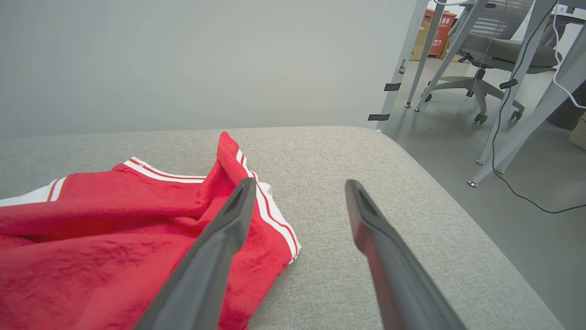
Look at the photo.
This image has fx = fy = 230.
In the depth comparison of the point at (534, 193) and the point at (424, 104), the closer one is the point at (534, 193).
The distance from the camera to the point at (136, 32) is 466 millimeters.
Looking through the camera, the point at (231, 20) is about 478 millimeters away.
For the point at (502, 153) versus the point at (125, 88), closer to the camera is the point at (125, 88).
From the viewpoint of this photo, the point at (236, 315) is 147 millimeters away.
